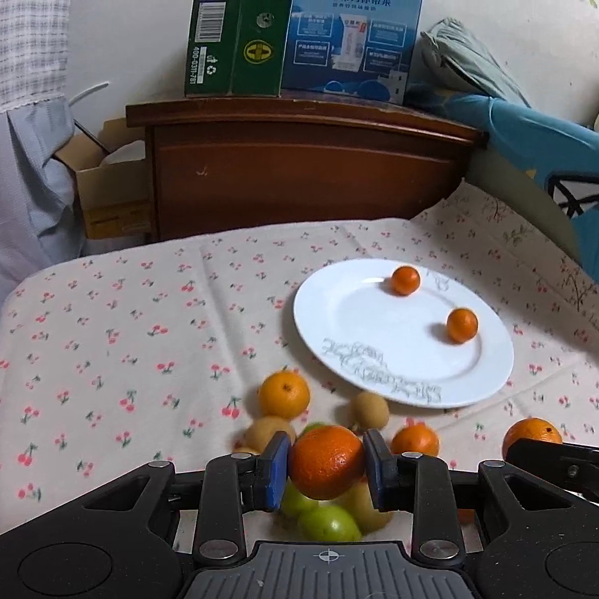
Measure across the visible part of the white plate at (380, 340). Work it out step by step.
Actual size ≈ 20.2 cm
Edges: (298, 291), (510, 372)
Size in pixels = √((510 - 298)² + (372 - 291)²) = 227 px
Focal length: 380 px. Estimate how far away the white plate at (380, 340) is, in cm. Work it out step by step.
Depth = focal length · actual size / size in pixels = 380 · 20.2 / 227 = 33.8 cm
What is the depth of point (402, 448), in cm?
21.6
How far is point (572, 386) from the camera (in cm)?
31.4
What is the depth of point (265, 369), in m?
0.282
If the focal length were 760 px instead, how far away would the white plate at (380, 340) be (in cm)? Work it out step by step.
Depth = focal length · actual size / size in pixels = 760 · 20.2 / 227 = 67.6 cm
